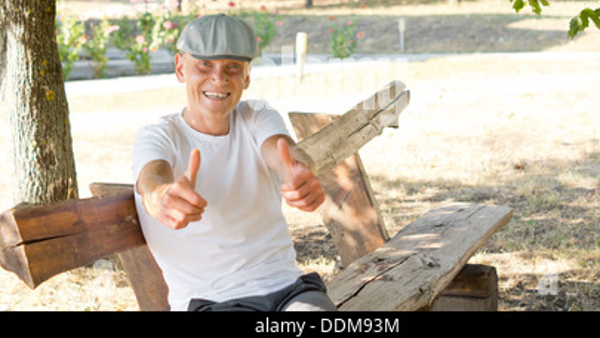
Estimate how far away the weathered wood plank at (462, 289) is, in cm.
375.2
